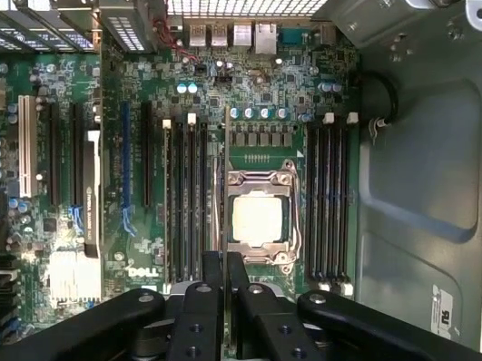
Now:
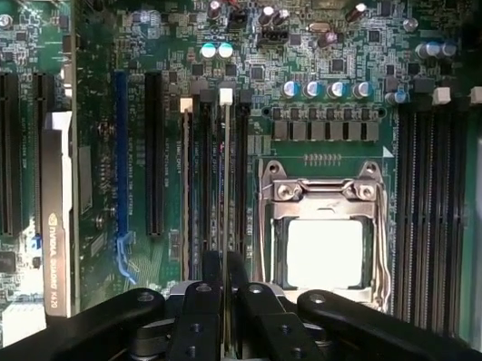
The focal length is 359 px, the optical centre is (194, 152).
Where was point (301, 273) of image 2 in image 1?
[242, 231]
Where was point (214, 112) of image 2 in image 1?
[185, 127]
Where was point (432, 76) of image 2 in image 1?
[329, 104]
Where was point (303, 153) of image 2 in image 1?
[244, 154]
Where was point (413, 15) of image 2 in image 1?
[316, 64]
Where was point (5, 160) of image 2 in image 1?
[52, 158]
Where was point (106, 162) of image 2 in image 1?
[117, 159]
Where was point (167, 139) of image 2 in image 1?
[155, 144]
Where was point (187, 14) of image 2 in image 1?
[168, 63]
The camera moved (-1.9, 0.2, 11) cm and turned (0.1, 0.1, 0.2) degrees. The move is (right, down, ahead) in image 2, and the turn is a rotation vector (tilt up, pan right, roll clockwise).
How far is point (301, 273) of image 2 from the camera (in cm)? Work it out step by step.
Same point in image 1: (242, 231)
Lens distortion: small
With the camera's turn undone = (242, 231) rotated by (-0.1, -0.1, -0.2) degrees = (242, 231)
Parallax in x = 242 − 301 = -59 px
Pixels from centre = 242 − 194 = 48 px
Depth = (focal length × move right − pixels from centre × move ahead) ÷ parallax = (359 × (-1.9) − 48 × 11) ÷ (-59) = (-682.1 − 528) ÷ (-59) = -1210.1 ÷ (-59) = 20.5 cm
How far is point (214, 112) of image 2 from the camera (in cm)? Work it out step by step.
Same point in image 1: (185, 127)
Lens distortion: small
With the camera's turn undone = (185, 127) rotated by (-0.1, -0.1, -0.2) degrees = (184, 128)
Parallax in x = 184 − 214 = -30 px
Pixels from centre = 184 − 194 = -10 px
Depth = (focal length × move right − pixels from centre × move ahead) ÷ parallax = (359 × (-1.9) − (-10) × 11) ÷ (-30) = (-682.1 − (-110)) ÷ (-30) = -572.1 ÷ (-30) = 19.1 cm
